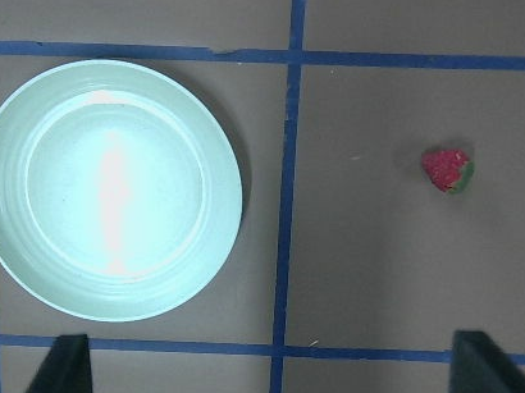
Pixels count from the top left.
For someone behind the camera facing the same way, is the mint-green plate at pixel (109, 187) on their left-hand side?
=> yes
To fix the centring error on the strawberry at pixel (448, 168), should the camera be rotated right or left?
=> right
